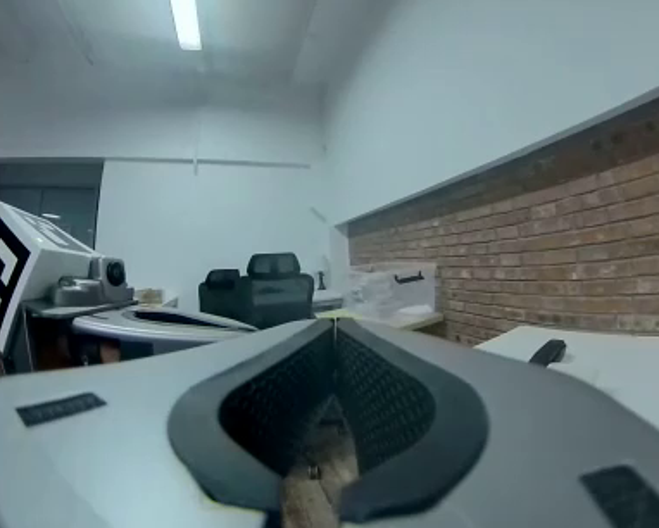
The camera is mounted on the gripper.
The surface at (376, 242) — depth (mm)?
2159 millimetres
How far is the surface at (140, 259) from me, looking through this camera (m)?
2.265 metres
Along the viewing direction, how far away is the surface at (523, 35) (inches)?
21.6 inches
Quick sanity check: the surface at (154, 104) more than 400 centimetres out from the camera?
no
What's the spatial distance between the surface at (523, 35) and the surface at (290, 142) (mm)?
2482 millimetres
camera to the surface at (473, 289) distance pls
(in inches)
47.7 inches
